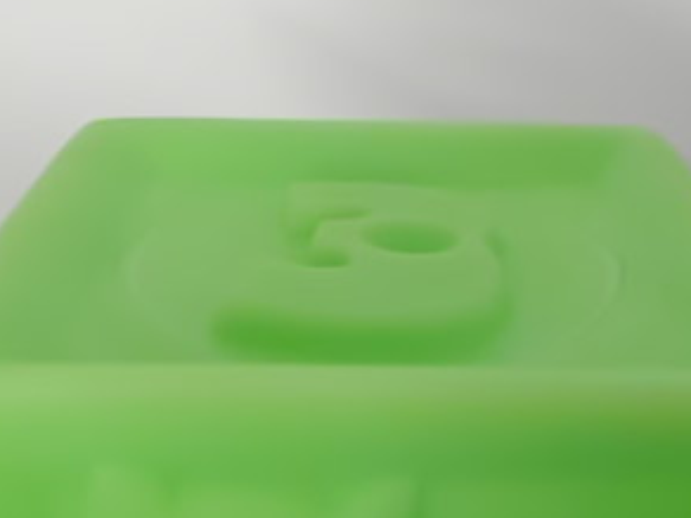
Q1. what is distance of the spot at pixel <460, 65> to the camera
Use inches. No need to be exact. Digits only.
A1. 8

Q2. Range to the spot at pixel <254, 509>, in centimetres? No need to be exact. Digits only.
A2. 7

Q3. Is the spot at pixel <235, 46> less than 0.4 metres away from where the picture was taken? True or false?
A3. True

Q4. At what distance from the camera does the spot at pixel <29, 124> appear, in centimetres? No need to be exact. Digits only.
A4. 20

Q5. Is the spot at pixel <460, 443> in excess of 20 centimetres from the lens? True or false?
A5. False

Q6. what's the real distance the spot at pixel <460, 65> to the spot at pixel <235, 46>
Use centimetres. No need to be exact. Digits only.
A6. 4

